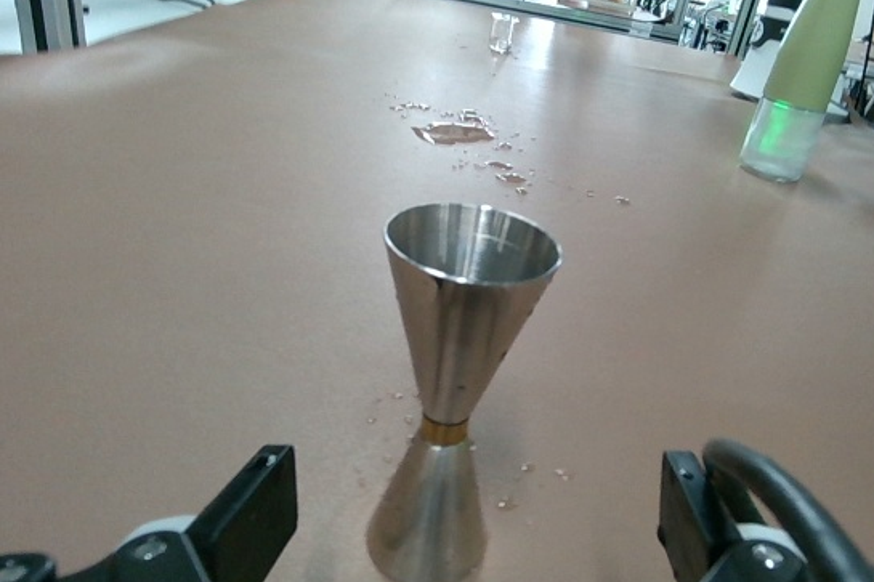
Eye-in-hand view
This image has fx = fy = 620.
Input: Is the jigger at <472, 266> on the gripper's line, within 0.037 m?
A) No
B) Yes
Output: A)
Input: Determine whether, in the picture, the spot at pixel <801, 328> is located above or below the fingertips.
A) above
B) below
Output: A)
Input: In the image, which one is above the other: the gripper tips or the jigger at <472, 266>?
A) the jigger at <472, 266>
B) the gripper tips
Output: A)
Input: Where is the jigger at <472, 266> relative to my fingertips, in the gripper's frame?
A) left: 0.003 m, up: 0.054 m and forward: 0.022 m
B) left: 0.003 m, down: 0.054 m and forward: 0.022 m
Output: A)
